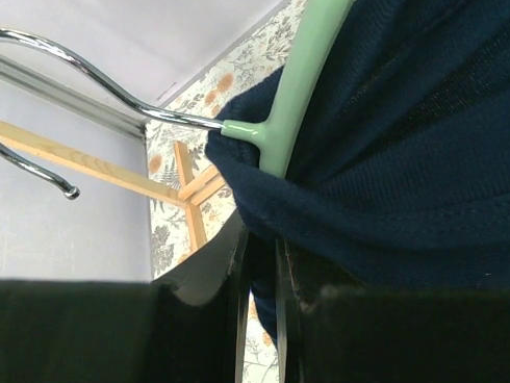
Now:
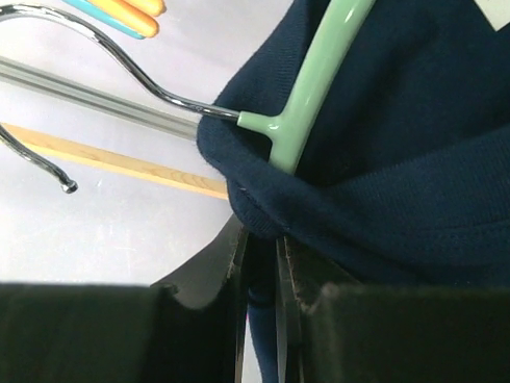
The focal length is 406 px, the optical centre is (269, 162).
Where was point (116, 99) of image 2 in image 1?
[14, 64]
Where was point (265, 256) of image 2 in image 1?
on the gripper
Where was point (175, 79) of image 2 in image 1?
[88, 54]
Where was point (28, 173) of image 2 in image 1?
out of view
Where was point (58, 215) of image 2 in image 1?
out of view
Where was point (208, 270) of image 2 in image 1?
on the gripper
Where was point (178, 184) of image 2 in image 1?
[77, 166]
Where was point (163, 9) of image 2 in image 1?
out of view
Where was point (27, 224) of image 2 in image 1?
out of view
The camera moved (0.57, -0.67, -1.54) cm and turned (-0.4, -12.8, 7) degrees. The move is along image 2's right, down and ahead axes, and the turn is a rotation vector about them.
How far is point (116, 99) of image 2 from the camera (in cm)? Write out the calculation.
Same point in image 1: (14, 64)
Lens distortion: small
With the camera's turn undone = (14, 64) rotated by (0.4, 12.8, -7) degrees = (117, 95)
Disparity in y = 95 − 99 = -4 px, too small to triangulate
Depth ≈ 83.7 cm
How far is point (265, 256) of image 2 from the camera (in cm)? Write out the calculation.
Same point in image 1: it moves with the camera, so can't triangulate
Depth ≈ 10.9 cm
